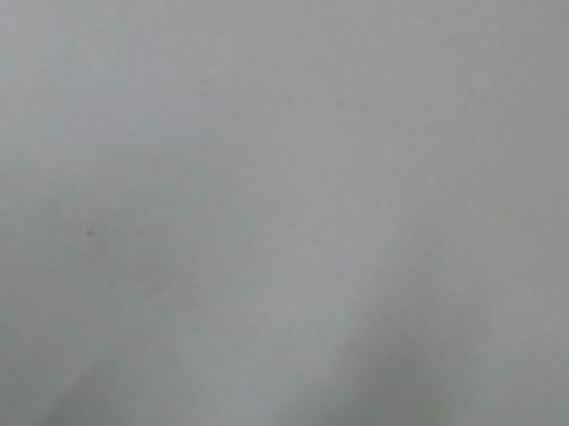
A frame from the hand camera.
How far away from the viewer does the surface at (1,73) sit?
Options: 16.6 cm | 10.5 cm
-> 16.6 cm
Which one is more in the foreground, the surface at (308,410) or the surface at (301,185)?
Options: the surface at (301,185) | the surface at (308,410)
-> the surface at (308,410)
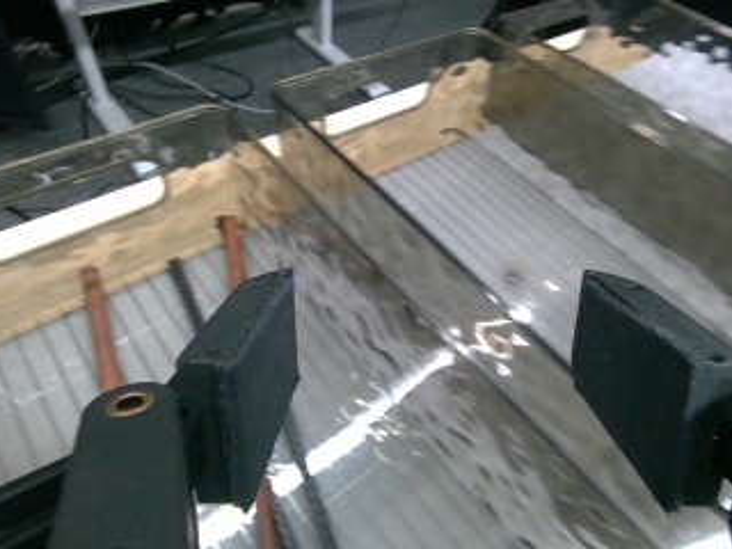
How far away from the viewer does the surface at (465,486) sit?
Options: 12.1 cm | 4.3 cm | 7.2 cm | 20.3 cm
-> 20.3 cm
Which one is more in the foreground, the surface at (600,406) or the surface at (124,56)?
Options: the surface at (124,56) | the surface at (600,406)
-> the surface at (600,406)
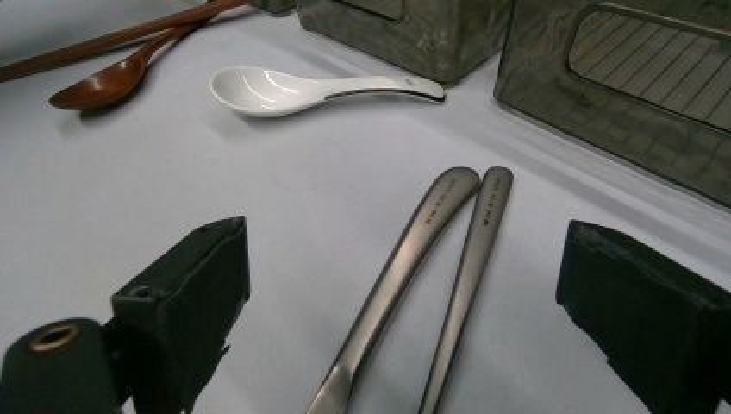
How far away from the viewer does the surface at (256,319) sit?
Options: 7.5 cm | 14.4 cm
-> 14.4 cm
Which one is more in the foreground, the surface at (331,85) or the surface at (411,233)?
Options: the surface at (331,85) | the surface at (411,233)
-> the surface at (411,233)
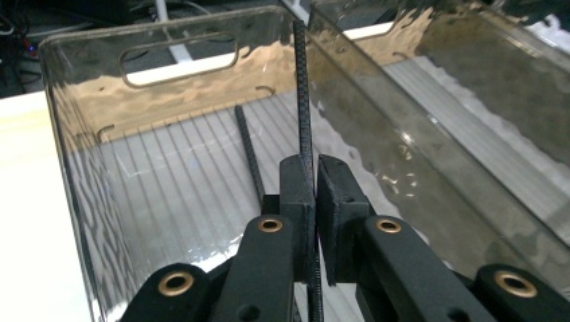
How far away from the viewer does the surface at (492,189) sit?
Options: 33.5 cm | 50.4 cm | 22.2 cm | 14.8 cm
-> 14.8 cm
Which one is more in the foreground, the surface at (336,148) or the surface at (102,240)?
Options: the surface at (102,240) | the surface at (336,148)
-> the surface at (102,240)
